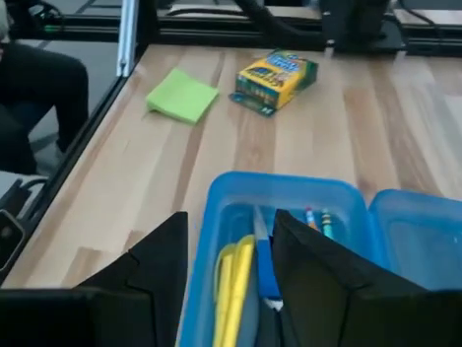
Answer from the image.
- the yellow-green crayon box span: 109mm
